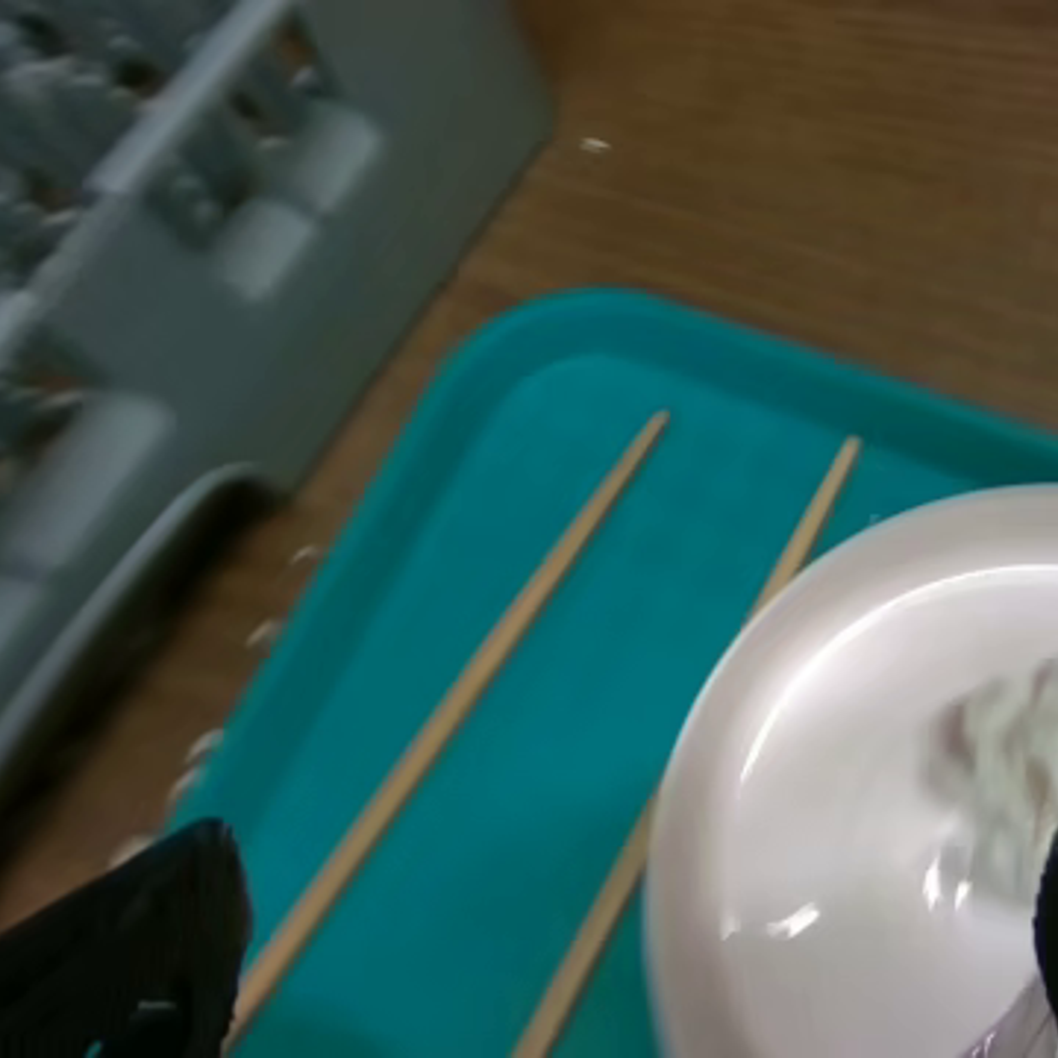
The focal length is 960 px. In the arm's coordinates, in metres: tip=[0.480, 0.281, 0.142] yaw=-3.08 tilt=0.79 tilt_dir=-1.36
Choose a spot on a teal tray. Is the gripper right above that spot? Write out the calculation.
Teal tray: at (427, 965)
Going straight down, the gripper lands at: (724, 873)
Gap right in the image ~ -0.076 m
Gap up in the image ~ -0.022 m
Image right, in the arm's axes = (cos(yaw), sin(yaw)) = (cos(-3.08), sin(-3.08)) = (-0.998, -0.062)
Image up, in the arm's axes = (-sin(yaw), cos(yaw)) = (0.062, -0.998)
Move = gap right * image right + gap up * image up = -0.076 * (-0.998, -0.062) + (-0.022) * (0.062, -0.998) = (0.074, 0.027) m
Goal = tip + move = (0.480, 0.281) + (0.074, 0.027) = (0.554, 0.308) m
Distance to move = sqrt(0.074**2 + 0.027**2) = 0.079 m
Lined up (within 0.02 m)? 0.079 >= 0.02, so no
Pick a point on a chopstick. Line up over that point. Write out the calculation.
Chopstick: at (624, 877)
Going straight down, the gripper lands at: (724, 873)
Gap right in the image ~ -0.025 m
Gap up in the image ~ -0.001 m
Image right, in the arm's axes = (cos(yaw), sin(yaw)) = (cos(-3.08), sin(-3.08)) = (-0.998, -0.062)
Image up, in the arm's axes = (-sin(yaw), cos(yaw)) = (0.062, -0.998)
Move = gap right * image right + gap up * image up = -0.025 * (-0.998, -0.062) + (-0.001) * (0.062, -0.998) = (0.025, 0.003) m
Goal = tip + move = (0.480, 0.281) + (0.025, 0.003) = (0.505, 0.284) m
Distance to move = sqrt(0.025**2 + 0.003**2) = 0.025 m
Already lined up (within 0.02 m)? 0.025 >= 0.02, so no
